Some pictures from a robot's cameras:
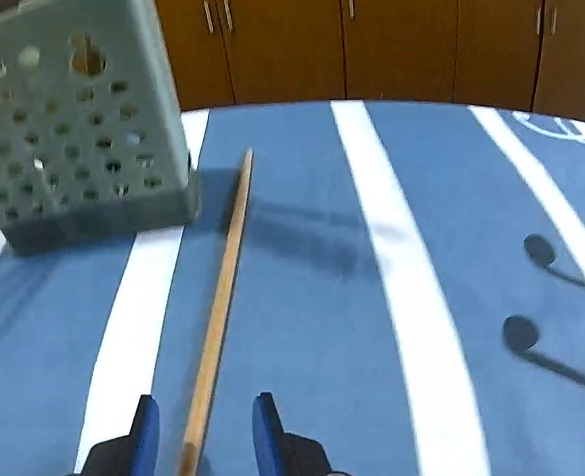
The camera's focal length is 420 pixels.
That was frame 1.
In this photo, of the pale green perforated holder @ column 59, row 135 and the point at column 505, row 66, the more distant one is the point at column 505, row 66.
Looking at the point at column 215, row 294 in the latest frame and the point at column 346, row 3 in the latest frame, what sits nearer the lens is the point at column 215, row 294 in the latest frame.
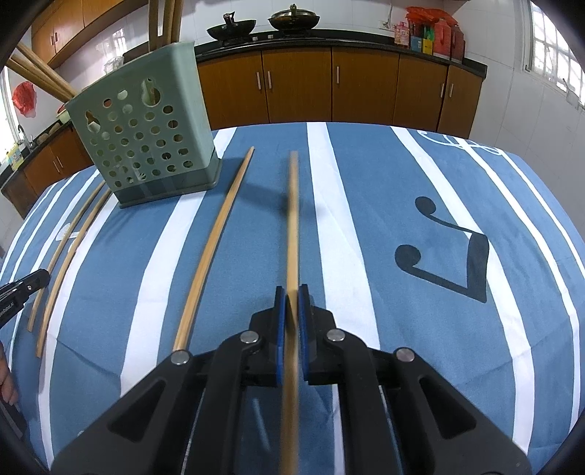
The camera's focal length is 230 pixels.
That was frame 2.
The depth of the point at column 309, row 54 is 90.8 centimetres.
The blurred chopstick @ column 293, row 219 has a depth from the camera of 16.8 centimetres.
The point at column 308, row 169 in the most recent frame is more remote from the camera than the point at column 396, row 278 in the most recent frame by 8.4 centimetres.
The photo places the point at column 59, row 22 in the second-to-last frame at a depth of 14.3 centimetres.
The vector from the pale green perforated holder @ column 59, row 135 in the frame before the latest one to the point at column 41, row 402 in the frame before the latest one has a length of 13.1 centimetres.
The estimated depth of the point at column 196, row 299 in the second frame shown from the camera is 13.1 centimetres.
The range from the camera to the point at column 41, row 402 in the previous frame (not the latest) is 14.8 centimetres.
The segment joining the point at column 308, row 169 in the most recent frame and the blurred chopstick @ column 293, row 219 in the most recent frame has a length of 7.7 centimetres.
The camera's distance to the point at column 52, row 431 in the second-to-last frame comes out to 13.8 centimetres.
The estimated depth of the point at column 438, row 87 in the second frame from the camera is 98.3 centimetres.
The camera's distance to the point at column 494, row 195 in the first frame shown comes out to 25.3 centimetres.
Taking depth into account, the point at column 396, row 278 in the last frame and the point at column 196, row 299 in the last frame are 13.0 centimetres apart.
